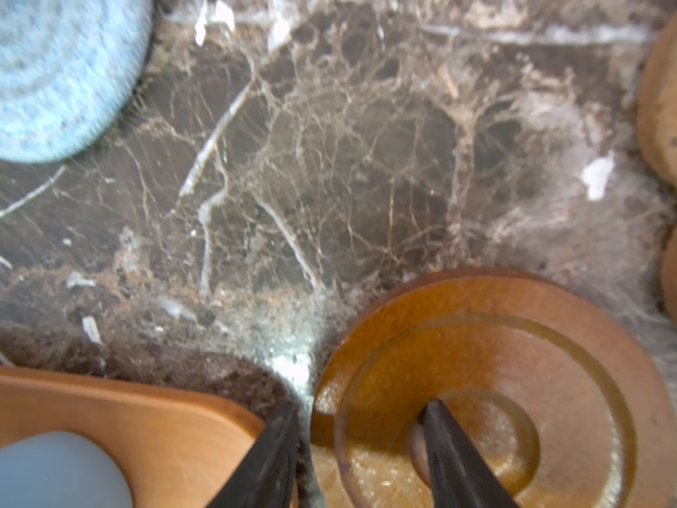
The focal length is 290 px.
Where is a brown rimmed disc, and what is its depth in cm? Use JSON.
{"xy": [506, 374], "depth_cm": 8.4}
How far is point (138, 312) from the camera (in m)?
0.113
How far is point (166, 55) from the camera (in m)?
0.095
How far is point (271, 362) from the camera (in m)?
0.108
